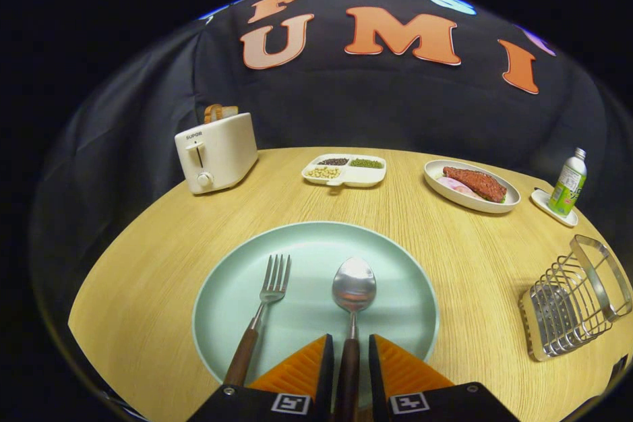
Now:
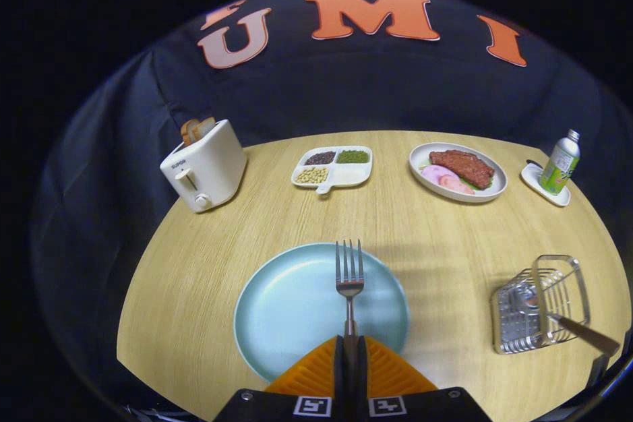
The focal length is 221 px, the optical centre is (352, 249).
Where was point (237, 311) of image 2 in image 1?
[206, 285]
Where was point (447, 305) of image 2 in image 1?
[472, 305]
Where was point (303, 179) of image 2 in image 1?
[313, 175]
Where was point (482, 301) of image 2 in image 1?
[510, 304]
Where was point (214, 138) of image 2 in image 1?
[234, 122]
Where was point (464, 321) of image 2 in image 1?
[494, 324]
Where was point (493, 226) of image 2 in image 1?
[509, 235]
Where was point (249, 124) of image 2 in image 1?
[265, 134]
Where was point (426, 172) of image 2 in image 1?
[441, 182]
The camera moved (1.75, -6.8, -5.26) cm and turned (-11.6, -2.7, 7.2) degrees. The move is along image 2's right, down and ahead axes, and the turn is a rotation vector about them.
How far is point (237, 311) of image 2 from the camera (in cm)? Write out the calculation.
In image 1: (206, 285)
Lens distortion: too large to triangulate
Estimated depth ≈ 22.7 cm
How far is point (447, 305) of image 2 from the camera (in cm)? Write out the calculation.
In image 1: (472, 305)
Lens distortion: too large to triangulate
Estimated depth ≈ 24.0 cm
